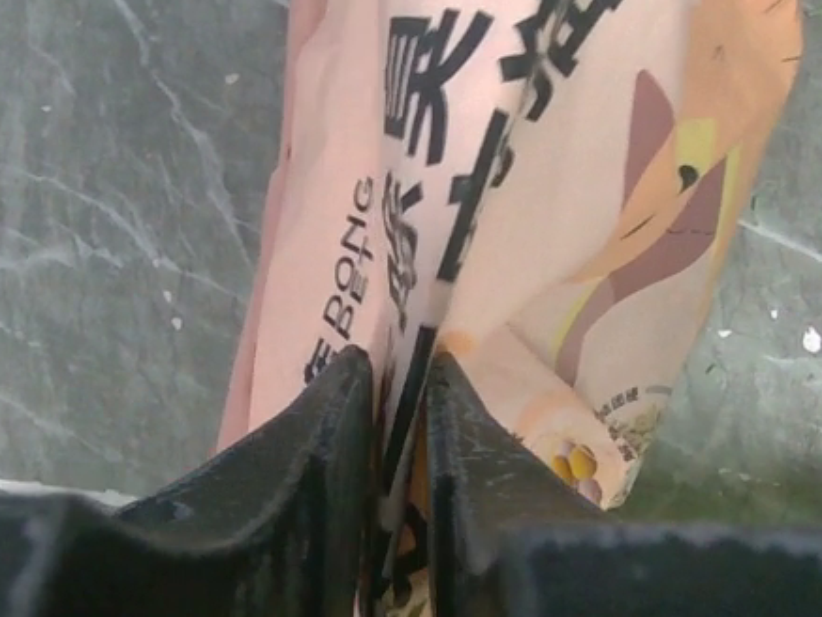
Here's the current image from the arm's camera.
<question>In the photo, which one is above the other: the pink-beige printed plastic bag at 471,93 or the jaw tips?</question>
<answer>the pink-beige printed plastic bag at 471,93</answer>
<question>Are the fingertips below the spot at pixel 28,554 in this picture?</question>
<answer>no</answer>
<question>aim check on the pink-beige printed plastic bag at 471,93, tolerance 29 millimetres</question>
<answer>no</answer>
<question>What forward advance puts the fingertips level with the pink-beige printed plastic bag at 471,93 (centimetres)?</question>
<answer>1.4</answer>
